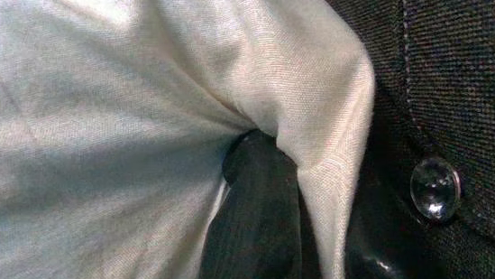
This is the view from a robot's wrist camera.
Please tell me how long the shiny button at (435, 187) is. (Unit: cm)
1.4
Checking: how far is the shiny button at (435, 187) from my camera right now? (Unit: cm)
7.6
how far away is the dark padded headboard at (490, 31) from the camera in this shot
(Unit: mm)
62
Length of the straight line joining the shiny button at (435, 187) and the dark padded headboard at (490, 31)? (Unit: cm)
3.2
